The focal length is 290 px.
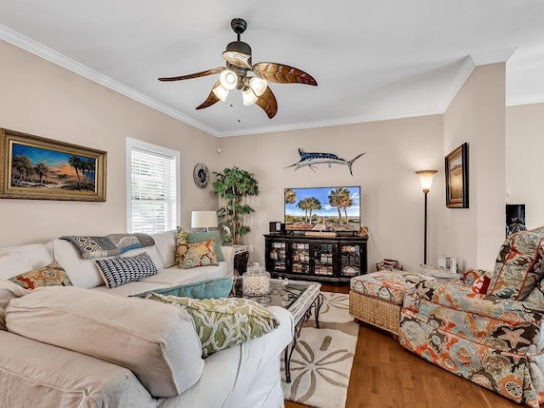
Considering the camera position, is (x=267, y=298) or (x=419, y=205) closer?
(x=267, y=298)

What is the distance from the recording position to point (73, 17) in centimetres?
226

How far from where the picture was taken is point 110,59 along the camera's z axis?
289 cm

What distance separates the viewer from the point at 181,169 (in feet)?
15.0

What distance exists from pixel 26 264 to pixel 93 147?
150 centimetres

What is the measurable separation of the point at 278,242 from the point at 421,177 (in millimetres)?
2370

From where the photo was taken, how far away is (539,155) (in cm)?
387

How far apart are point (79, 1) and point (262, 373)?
107 inches

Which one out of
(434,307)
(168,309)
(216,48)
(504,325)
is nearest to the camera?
(168,309)

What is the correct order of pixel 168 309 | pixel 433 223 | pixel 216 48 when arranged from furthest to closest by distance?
pixel 433 223 → pixel 216 48 → pixel 168 309

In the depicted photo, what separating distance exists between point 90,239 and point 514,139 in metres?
5.32

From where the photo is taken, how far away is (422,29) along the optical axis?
244cm

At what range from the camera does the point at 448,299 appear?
6.96 feet

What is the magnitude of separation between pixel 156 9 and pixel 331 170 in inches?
136

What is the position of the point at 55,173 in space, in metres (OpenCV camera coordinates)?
(-2.13, -0.30, 2.82)

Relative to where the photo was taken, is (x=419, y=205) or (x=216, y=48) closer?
(x=216, y=48)

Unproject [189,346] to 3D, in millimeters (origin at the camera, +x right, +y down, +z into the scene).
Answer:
(-246, 427, 865)

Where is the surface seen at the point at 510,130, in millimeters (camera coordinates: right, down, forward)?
(3241, -996, 3991)

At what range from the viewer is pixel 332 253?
4.48 metres

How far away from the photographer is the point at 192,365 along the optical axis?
34.7 inches

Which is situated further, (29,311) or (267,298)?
(267,298)

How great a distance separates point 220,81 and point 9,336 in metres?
2.05

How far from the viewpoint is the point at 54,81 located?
2814 mm
